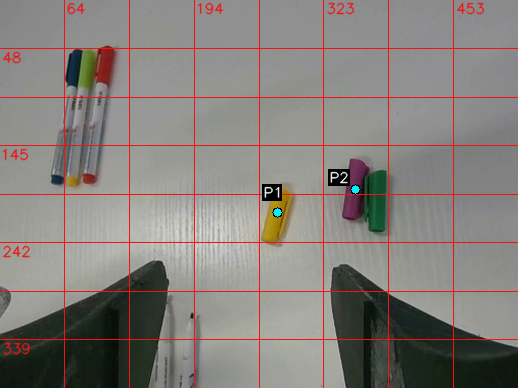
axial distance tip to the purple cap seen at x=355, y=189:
11.0 centimetres.
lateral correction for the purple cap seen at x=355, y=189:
Right.
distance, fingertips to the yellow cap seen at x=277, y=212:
14.4 centimetres.
